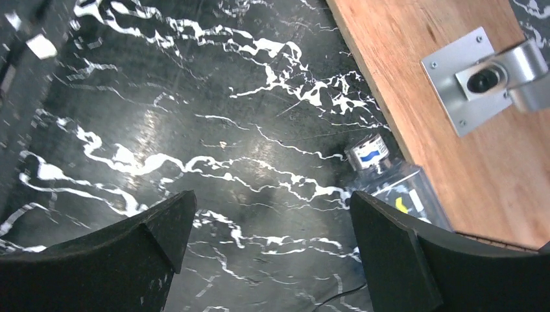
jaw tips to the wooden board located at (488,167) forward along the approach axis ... 0.119 m
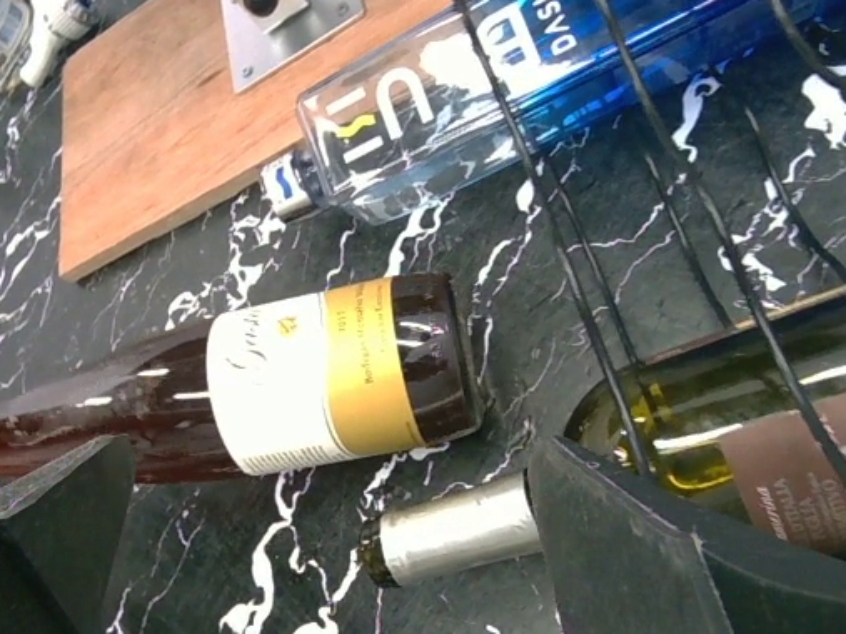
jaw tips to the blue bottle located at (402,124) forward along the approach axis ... 0.199 m
